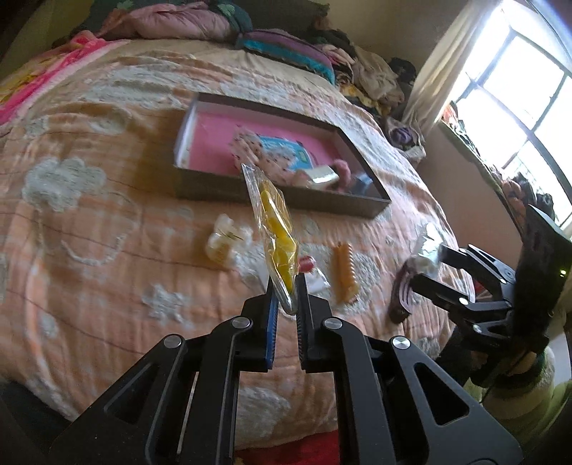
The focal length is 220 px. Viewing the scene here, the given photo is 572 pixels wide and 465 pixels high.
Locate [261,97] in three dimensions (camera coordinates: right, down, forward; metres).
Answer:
(-0.060, -0.321, 0.473)

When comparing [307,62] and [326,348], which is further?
[307,62]

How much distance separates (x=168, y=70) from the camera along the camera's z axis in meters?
0.401

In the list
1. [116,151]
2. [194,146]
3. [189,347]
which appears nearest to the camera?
[189,347]

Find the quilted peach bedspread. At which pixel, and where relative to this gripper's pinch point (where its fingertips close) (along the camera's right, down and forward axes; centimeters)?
(107, 250), offset (-15.6, -1.5, 1.6)

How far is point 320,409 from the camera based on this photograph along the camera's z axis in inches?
6.54

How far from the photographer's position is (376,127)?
748mm

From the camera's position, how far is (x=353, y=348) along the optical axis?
0.203 ft

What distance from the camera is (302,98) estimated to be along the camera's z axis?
0.608 metres

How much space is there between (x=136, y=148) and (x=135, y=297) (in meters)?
0.190

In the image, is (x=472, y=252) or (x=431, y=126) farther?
(x=431, y=126)

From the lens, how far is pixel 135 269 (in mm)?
153

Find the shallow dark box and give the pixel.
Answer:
[289,199]

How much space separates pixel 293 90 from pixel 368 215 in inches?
21.28

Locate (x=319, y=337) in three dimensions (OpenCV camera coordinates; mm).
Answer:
(12, 40, 73)

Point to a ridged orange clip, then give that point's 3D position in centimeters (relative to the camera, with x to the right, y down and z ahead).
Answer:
(345,275), at (6.8, 5.4, 24.0)

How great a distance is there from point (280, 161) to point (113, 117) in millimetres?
275

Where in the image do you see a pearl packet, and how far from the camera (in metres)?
[225, 243], 0.183 metres

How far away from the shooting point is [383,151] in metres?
0.583

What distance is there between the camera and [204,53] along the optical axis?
63.8cm

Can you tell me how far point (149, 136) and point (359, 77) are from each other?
1.779 meters
